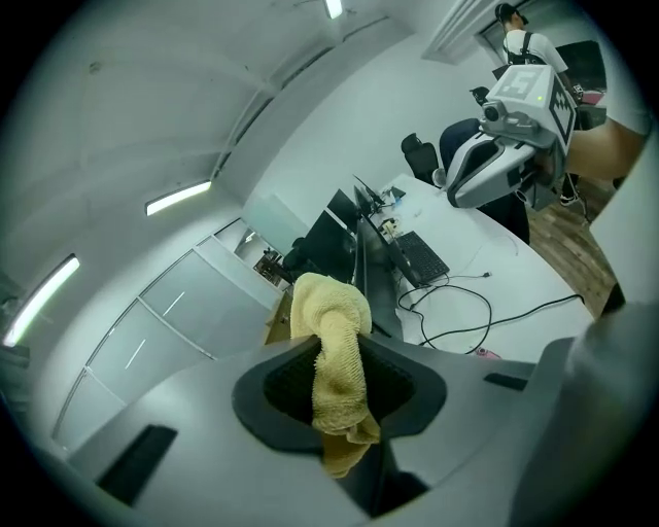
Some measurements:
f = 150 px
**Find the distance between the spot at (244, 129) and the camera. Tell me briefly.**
Depth: 8.2ft.

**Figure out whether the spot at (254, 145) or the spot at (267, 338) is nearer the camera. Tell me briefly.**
The spot at (267, 338) is closest.

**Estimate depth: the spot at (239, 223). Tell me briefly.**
The camera is 10.5ft from the spot at (239, 223).

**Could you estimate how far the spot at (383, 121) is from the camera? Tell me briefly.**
7.1ft from the camera.

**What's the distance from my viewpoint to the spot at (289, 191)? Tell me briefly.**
10.2ft from the camera.

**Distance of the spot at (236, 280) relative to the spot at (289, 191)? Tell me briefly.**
Approximately 6.8ft.

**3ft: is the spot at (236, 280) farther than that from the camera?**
Yes.

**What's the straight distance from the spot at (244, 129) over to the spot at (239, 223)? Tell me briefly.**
About 7.0ft apart.

